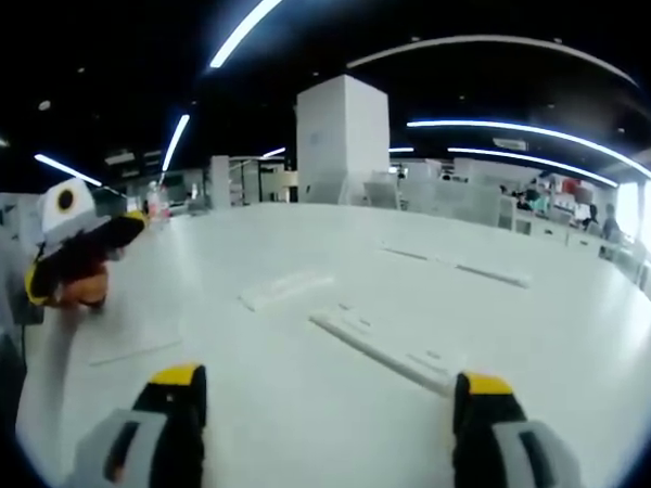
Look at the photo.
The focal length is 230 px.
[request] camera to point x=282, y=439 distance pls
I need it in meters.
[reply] About 0.078 m
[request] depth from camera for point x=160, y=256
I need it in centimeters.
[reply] About 38.4 cm
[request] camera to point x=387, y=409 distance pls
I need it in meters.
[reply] About 0.096 m
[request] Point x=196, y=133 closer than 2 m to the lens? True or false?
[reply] False
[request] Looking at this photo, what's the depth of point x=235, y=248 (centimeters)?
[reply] About 41.9 cm
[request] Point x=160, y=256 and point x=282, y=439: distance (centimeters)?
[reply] About 45.1 cm
